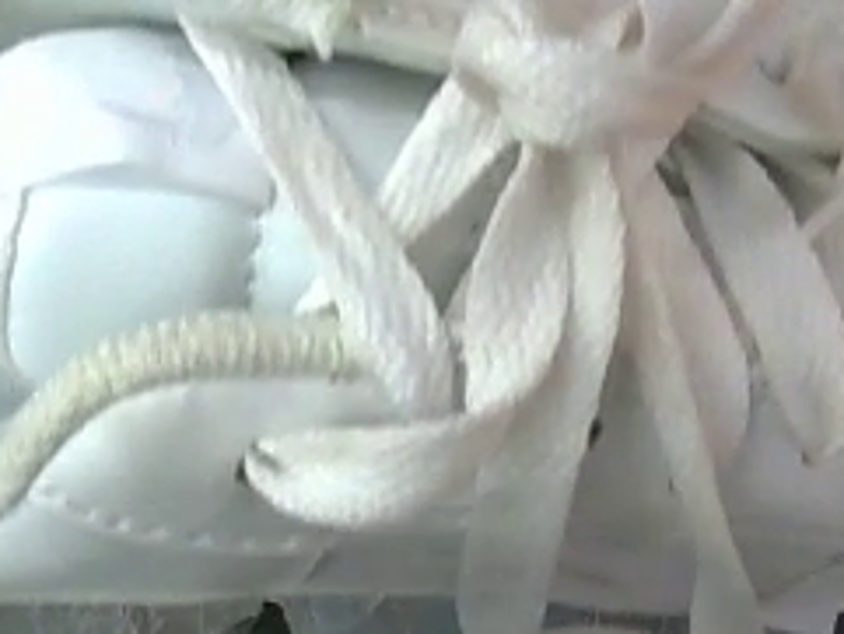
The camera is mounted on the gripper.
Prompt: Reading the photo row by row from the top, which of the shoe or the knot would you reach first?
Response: the knot

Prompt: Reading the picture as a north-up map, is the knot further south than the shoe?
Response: no

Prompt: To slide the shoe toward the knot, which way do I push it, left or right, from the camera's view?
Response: right

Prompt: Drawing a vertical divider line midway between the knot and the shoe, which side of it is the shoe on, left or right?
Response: left

